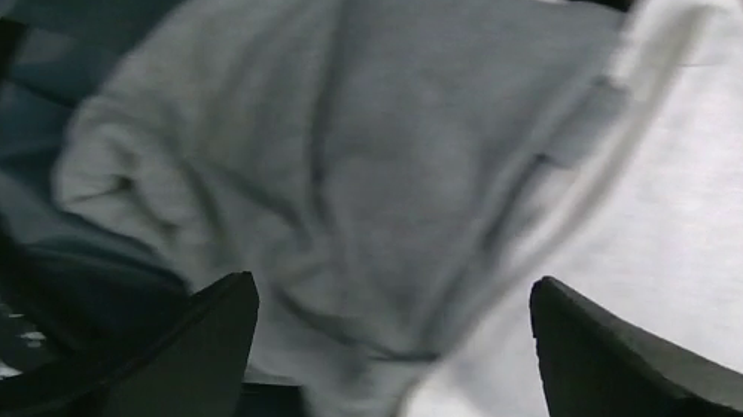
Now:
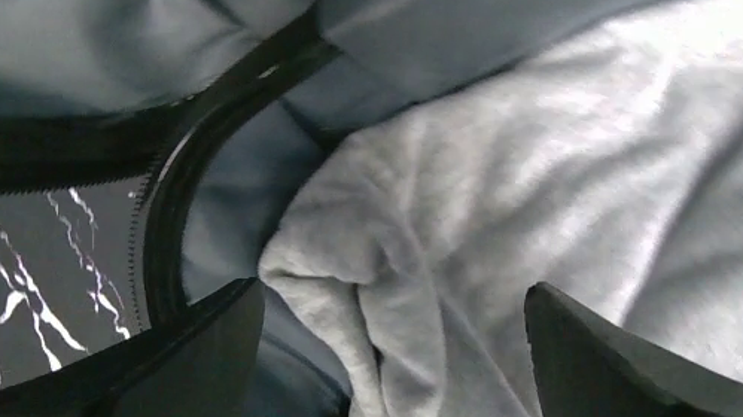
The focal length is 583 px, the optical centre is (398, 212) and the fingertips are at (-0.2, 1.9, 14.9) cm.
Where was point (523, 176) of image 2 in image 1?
[218, 64]
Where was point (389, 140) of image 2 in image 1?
[114, 83]
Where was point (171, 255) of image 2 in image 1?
out of view
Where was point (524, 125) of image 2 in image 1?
[207, 32]
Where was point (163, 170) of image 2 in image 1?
out of view
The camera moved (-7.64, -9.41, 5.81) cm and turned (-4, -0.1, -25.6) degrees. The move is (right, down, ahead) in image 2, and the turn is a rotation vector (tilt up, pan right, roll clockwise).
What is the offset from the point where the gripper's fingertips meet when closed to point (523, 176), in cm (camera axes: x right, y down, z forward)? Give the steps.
Same point in image 1: (218, 64)
Lens distortion: small
Corrected for the turn = (218, 64) rotated by (4, 0.1, 25.6) degrees = (307, -44)
Disparity in y = -44 - 176 = -220 px
Pixels from centre = -44 - 212 = -256 px
Depth = (focal length * move down - pixels from centre * move ahead) / disparity = (583 * (-9.41) - (-256) * 5.81) / (-220) = (-5486.03 - (-1487.36)) / (-220) = -3998.67 / (-220) = 18.2 cm
Right of the camera = (x - centre x) * depth / focal length = (523 - 398) * 18.2 / 583 = 3.9 cm
Down from the camera = (y - centre y) * depth / focal length = (176 - 212) * 18.2 / 583 = -1.1 cm
Offset = (right, down, depth) - fingertips = (3.9, -1.1, 18.2) - (-0.2, 1.9, 14.9) = (4.1, -3.0, 3.3) cm
Between the fingers? no
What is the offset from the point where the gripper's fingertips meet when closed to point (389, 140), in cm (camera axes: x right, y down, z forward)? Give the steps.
Same point in image 1: (114, 83)
Lens distortion: small
Corrected for the turn = (114, 83) rotated by (4, 0.1, 25.6) degrees = (203, -73)
Disparity in y = -73 - 140 = -213 px
Pixels from centre = -73 - 212 = -285 px
Depth = (focal length * move down - pixels from centre * move ahead) / disparity = (583 * (-9.41) - (-285) * 5.81) / (-213) = (-5486.03 - (-1655.85)) / (-213) = -3830.18 / (-213) = 18.0 cm
Right of the camera = (x - centre x) * depth / focal length = (389 - 398) * 18.0 / 583 = -0.3 cm
Down from the camera = (y - centre y) * depth / focal length = (140 - 212) * 18.0 / 583 = -2.2 cm
Offset = (right, down, depth) - fingertips = (-0.3, -2.2, 18.0) - (-0.2, 1.9, 14.9) = (-0.1, -4.1, 3.1) cm
Between the fingers? no
